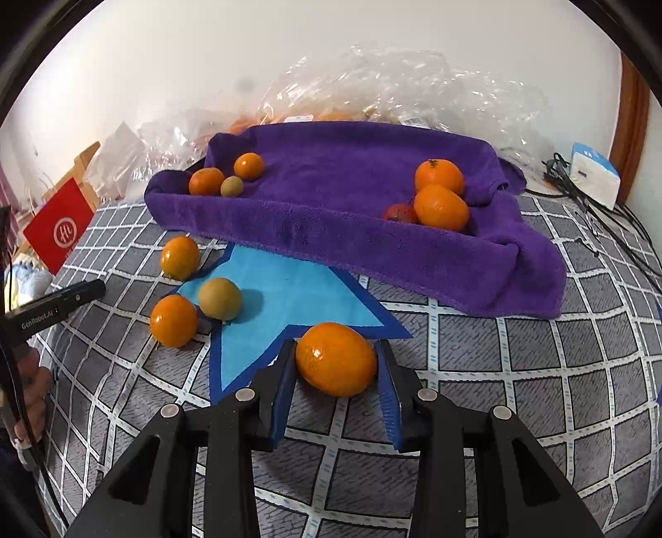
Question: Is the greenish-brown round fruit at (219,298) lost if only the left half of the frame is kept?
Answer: no

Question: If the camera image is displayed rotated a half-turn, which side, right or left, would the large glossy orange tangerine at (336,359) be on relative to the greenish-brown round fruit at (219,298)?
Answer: left

